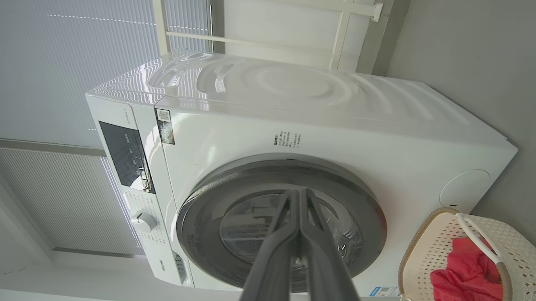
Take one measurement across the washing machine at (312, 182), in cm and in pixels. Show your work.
True size ≈ 76.6 cm
Endpoints: (109, 160), (478, 200)
Apparent size = √((478 - 109)² + (200 - 160)²) = 371 px
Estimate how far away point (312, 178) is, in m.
0.418
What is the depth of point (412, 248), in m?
0.558
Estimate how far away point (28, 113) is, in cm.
128.9
